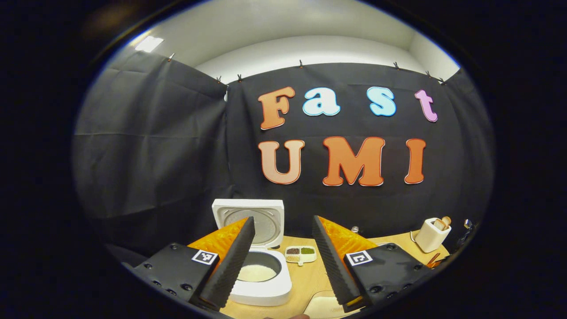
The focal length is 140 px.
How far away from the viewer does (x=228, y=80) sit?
109.4 centimetres

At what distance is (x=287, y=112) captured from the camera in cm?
91.0

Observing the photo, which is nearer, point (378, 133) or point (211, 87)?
point (378, 133)

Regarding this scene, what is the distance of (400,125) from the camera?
61.5 centimetres

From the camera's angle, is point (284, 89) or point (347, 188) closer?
point (347, 188)

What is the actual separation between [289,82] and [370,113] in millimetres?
628

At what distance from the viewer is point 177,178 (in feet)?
2.11

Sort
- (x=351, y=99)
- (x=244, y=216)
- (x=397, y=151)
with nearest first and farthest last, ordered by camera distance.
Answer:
(x=244, y=216), (x=397, y=151), (x=351, y=99)

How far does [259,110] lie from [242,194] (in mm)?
758

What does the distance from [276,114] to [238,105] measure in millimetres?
386

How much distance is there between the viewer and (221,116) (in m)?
1.05

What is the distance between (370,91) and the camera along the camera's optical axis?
679 mm

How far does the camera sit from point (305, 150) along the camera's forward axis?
854mm

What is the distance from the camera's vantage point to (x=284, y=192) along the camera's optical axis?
3.002 feet

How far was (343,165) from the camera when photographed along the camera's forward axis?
754mm

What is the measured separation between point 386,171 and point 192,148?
118.1 cm

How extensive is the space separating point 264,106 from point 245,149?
0.40 meters

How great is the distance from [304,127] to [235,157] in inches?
23.18

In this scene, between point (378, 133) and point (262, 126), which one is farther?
point (262, 126)

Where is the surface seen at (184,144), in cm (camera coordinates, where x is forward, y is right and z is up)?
(70.6, -60.6, 11.3)

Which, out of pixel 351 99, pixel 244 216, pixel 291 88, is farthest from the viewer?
pixel 291 88

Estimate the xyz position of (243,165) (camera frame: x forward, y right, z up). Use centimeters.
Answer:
(106.0, -30.8, -4.0)

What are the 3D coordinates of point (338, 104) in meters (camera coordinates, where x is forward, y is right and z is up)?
(0.769, 0.338, 0.392)
